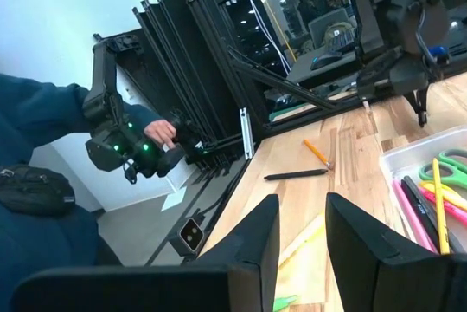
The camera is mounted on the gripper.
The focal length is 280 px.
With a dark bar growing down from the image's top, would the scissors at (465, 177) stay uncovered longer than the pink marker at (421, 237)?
no
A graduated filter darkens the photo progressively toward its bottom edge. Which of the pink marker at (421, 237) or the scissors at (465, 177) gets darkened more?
the pink marker
